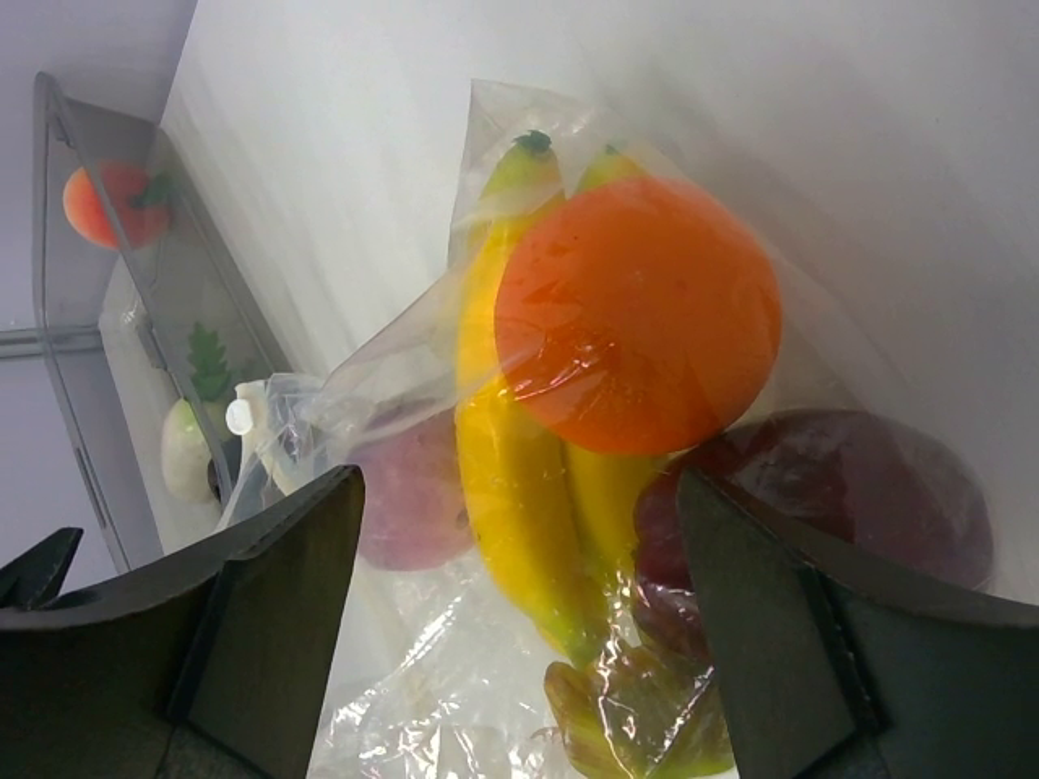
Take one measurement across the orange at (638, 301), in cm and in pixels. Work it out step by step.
True size ≈ 7.1 cm
Endpoints: (638, 177), (638, 453)
Apparent size = 453 - 177 = 276 px
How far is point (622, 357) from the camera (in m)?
0.148
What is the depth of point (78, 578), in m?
0.753
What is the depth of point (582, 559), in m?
0.173
